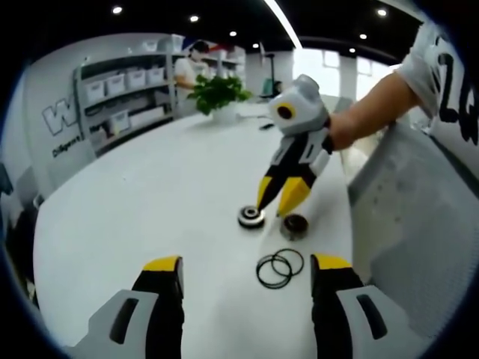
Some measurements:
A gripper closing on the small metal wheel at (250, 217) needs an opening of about 4.0 centimeters.
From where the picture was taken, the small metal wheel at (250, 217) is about 23.4 centimeters away.
